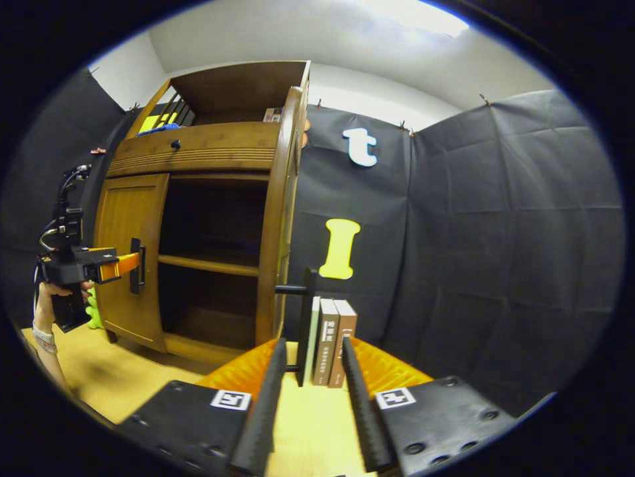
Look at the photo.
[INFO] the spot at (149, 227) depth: 15.4 inches
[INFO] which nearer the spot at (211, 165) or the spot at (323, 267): The spot at (211, 165)
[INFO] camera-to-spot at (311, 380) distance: 20.1 inches
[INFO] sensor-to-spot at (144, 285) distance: 15.1 inches
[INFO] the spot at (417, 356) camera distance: 31.5 inches
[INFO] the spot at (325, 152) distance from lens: 40.8 inches
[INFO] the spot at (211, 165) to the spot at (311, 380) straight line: 28.3 inches
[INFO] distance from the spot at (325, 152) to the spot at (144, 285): 40.6 inches
